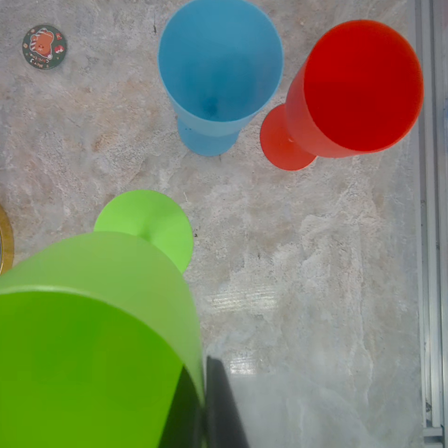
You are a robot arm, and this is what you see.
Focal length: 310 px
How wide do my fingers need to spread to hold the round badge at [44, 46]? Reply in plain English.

The span of the round badge at [44, 46] from edge to edge is 5 cm.

